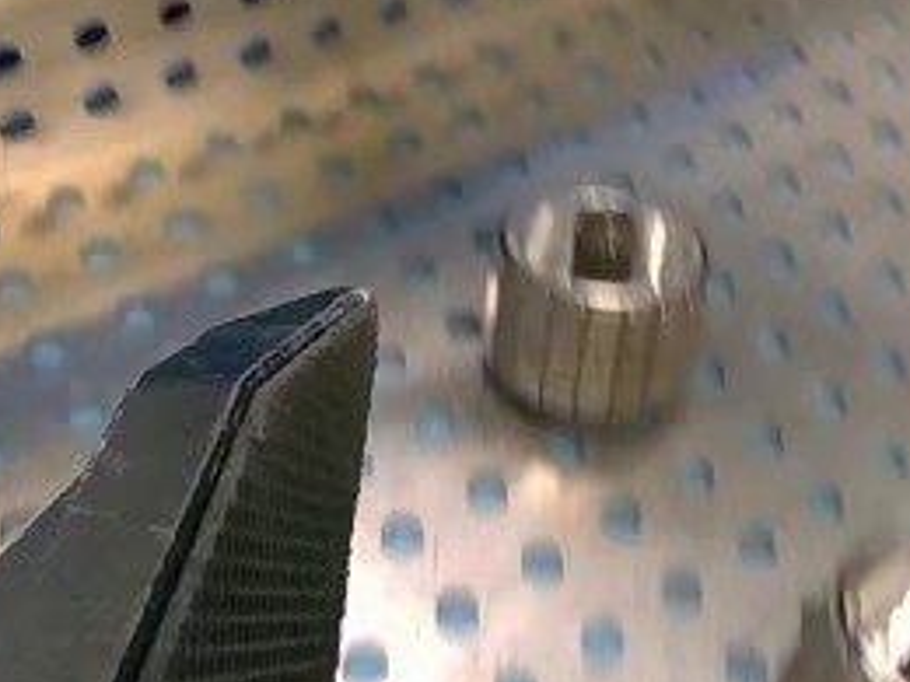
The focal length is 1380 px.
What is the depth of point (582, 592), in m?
0.201
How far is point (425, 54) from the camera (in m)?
0.273
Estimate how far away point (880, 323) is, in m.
0.248
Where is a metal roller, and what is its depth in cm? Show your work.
Position in the image: (596, 320)
Opposite edges: (596, 187), (596, 428)
Span in the image = 428 - 187 = 241 px
Physical span ≈ 3.9 cm
Distance from the camera = focal length * physical span / span in the image = 1380 * 3.9 / 241 = 22.3 cm
